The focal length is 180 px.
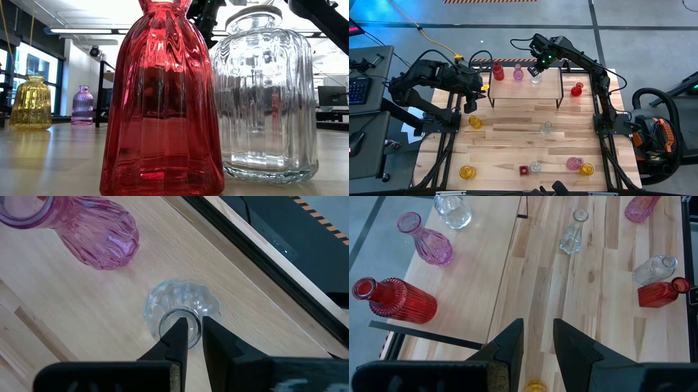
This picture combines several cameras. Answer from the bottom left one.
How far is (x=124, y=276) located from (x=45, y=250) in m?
0.100

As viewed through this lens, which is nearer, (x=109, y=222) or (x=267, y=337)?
(x=109, y=222)

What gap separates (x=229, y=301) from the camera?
183 mm

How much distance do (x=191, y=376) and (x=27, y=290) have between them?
213mm

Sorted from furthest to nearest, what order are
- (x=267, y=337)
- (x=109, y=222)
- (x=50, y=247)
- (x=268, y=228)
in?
1. (x=268, y=228)
2. (x=50, y=247)
3. (x=267, y=337)
4. (x=109, y=222)

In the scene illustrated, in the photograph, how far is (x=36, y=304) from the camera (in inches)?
8.06

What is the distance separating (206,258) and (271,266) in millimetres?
180

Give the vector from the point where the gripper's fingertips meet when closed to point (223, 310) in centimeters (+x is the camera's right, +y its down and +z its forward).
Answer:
(3.7, -0.2, 7.5)

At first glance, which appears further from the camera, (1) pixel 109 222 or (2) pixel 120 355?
(2) pixel 120 355

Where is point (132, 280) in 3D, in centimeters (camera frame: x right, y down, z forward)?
(-5.0, -1.6, 19.3)

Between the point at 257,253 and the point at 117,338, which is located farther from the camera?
the point at 257,253

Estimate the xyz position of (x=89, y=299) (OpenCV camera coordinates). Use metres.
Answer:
(-0.100, 0.006, 0.198)

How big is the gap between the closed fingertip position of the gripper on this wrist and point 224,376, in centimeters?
4.5

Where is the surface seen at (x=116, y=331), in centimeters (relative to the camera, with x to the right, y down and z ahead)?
(-6.8, 4.0, 19.6)

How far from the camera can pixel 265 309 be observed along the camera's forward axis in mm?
180

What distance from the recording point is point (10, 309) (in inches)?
14.60

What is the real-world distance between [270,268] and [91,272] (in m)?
0.283

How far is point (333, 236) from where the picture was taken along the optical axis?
1.057 m

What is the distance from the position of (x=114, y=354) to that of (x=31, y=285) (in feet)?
0.418

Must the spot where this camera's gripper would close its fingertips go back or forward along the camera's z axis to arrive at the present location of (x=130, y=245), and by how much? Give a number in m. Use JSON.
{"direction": "forward", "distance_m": 0.044}

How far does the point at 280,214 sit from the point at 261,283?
101.4 centimetres

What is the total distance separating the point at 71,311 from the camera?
7.90 inches

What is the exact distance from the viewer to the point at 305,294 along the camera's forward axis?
0.301 m

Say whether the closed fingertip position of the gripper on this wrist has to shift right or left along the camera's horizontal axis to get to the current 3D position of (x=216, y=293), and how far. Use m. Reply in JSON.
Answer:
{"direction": "right", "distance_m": 0.029}

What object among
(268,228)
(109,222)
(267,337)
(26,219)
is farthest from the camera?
(268,228)

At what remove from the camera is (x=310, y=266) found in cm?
107.3

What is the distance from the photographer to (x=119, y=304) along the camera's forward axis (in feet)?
0.639
